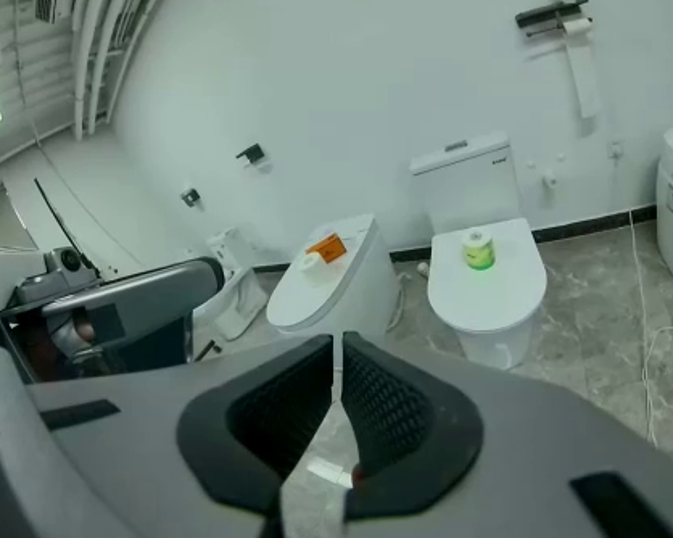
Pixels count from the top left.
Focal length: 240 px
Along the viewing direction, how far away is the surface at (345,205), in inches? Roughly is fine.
roughly 59 inches
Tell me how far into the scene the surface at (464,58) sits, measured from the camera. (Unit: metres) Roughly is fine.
roughly 0.69 metres
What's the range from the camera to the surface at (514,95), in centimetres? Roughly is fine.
roughly 71 centimetres
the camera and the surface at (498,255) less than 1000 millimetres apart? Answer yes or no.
yes
